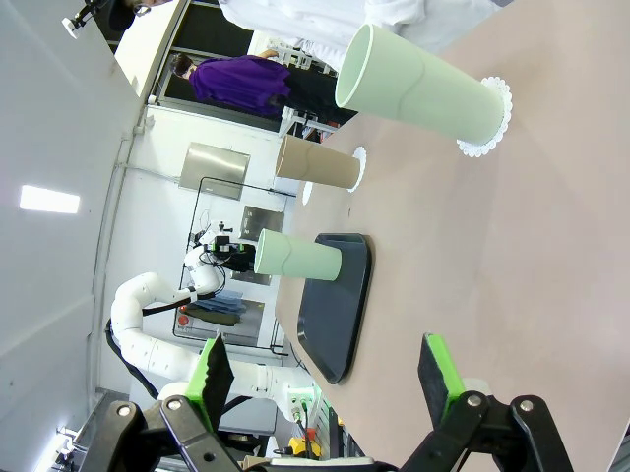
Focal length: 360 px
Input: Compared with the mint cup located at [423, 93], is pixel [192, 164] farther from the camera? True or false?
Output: true
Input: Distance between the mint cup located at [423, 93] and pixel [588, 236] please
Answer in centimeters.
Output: 18.3 centimeters
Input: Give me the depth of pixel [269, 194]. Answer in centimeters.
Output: 445.8 centimeters
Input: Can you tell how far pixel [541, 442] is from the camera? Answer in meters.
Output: 0.070 meters
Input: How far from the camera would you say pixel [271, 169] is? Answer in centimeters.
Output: 446.8 centimeters
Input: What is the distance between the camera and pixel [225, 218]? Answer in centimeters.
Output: 435.5 centimeters
